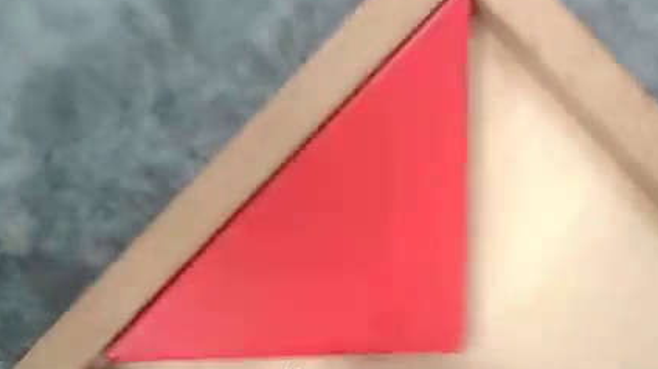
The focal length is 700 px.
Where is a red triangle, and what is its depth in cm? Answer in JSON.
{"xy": [345, 248], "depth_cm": 13.7}
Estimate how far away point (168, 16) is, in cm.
13.5
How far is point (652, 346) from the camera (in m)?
0.144
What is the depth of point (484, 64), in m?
0.135
